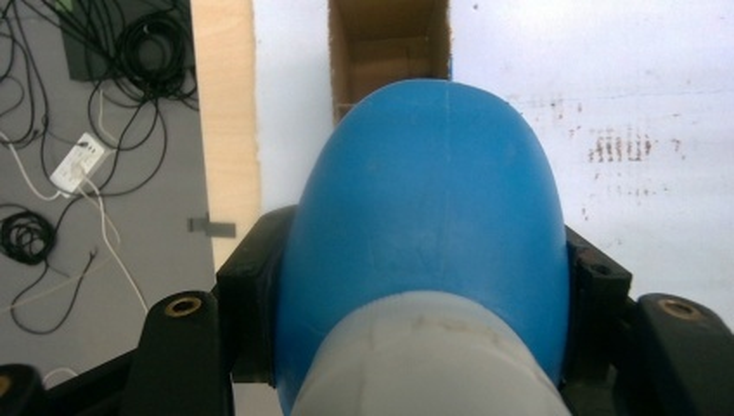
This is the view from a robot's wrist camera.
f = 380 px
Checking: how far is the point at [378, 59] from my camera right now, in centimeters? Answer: Approx. 46.3 cm.
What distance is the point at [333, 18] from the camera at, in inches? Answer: Approx. 12.9 in.
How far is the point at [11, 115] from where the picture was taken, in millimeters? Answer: Approx. 1256 mm.
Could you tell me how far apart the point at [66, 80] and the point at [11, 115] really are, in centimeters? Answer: Approx. 24.2 cm.
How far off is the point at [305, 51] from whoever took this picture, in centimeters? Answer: Approx. 47.8 cm.
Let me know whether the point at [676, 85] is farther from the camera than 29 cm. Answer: Yep.
